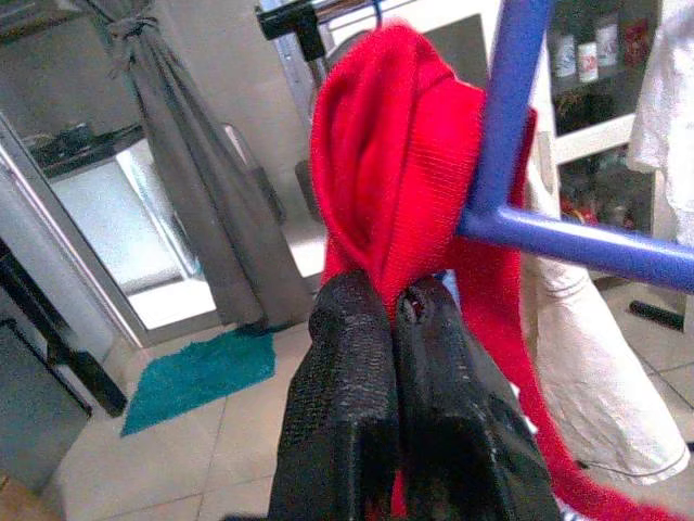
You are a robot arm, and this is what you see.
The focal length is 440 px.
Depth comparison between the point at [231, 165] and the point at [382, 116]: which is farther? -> the point at [231, 165]
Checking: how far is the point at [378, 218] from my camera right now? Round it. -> 9 cm
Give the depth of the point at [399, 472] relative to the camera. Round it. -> 6 cm
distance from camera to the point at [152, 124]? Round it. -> 107 cm
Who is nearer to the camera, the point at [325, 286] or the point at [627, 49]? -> the point at [325, 286]
